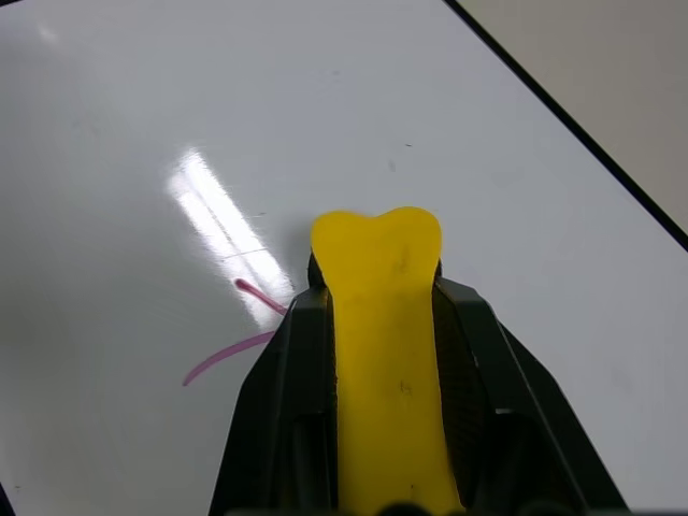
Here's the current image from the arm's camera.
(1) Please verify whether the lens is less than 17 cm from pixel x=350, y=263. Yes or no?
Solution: Yes
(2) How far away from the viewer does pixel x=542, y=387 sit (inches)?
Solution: Around 2.6 in
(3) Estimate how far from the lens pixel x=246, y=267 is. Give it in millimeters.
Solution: Around 130 mm
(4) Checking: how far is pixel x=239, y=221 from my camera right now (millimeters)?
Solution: Around 136 mm
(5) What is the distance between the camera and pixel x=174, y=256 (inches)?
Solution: Around 5.2 in
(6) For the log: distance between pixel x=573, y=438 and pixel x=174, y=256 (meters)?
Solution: Around 0.113 m
